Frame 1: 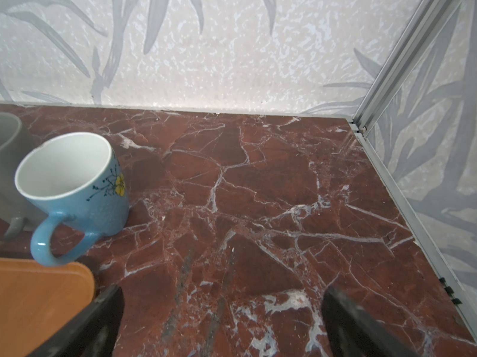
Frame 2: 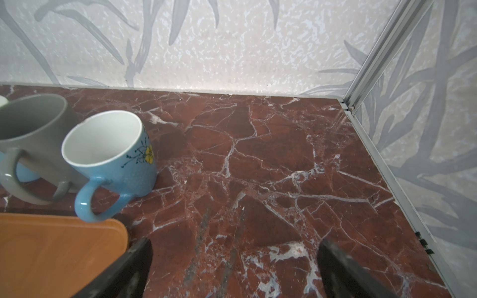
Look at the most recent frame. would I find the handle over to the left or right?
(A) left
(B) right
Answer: A
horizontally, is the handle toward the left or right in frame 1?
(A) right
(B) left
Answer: B
